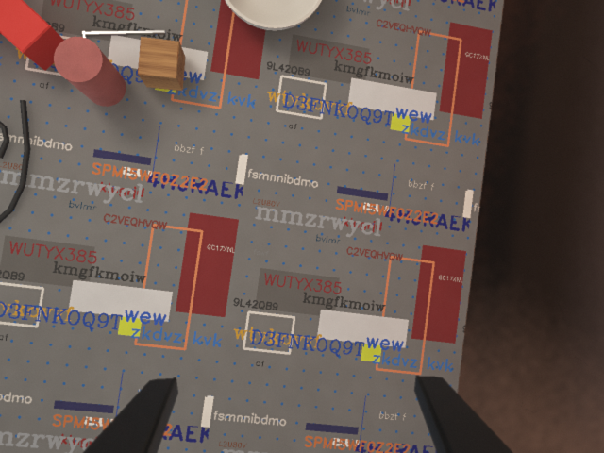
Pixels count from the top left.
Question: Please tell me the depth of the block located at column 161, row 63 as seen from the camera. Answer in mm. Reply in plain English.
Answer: The block located at column 161, row 63 sits 400 mm from the camera.

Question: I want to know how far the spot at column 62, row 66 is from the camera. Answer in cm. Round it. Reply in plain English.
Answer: The distance from the camera to the spot at column 62, row 66 is 36 cm.

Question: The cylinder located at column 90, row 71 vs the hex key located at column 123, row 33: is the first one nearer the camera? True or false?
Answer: true

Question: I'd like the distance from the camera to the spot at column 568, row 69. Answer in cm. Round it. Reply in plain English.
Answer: The camera is separated from the spot at column 568, row 69 by 50 cm.

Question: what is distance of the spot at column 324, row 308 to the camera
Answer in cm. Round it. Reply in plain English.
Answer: Relative to the camera, the spot at column 324, row 308 sits at a depth of 45 cm.

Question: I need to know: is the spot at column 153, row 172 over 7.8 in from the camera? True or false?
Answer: true

